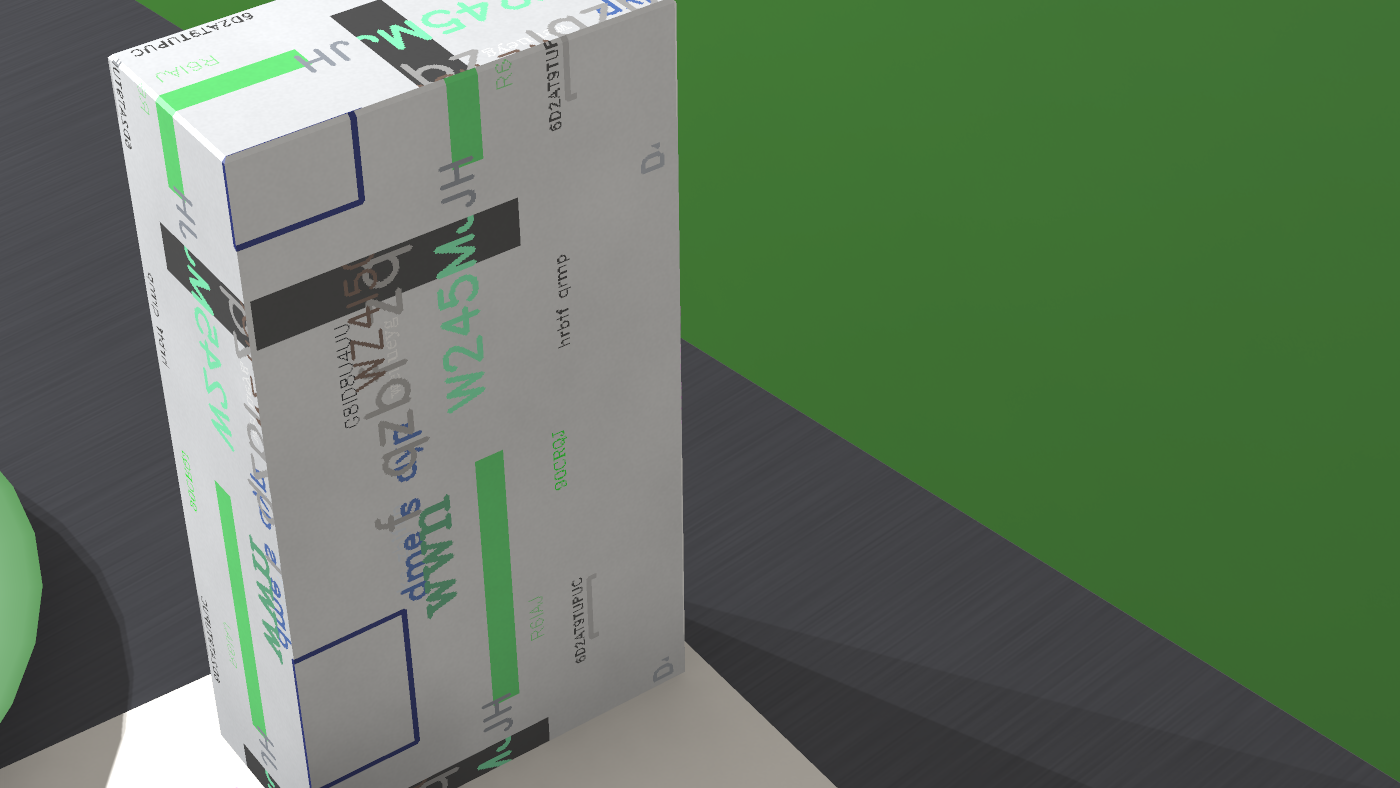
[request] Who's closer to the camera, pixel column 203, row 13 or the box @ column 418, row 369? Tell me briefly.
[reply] Looks like the box @ column 418, row 369.
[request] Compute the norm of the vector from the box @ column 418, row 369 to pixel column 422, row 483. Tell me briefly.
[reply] Best guess: 2.7 cm.
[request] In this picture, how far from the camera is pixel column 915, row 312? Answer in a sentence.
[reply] Its depth is about 76.8 cm.
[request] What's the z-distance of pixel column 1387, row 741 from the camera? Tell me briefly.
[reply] Estimated at 69.8 cm.
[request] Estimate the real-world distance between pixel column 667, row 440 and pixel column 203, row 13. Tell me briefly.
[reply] approx 54.6 cm
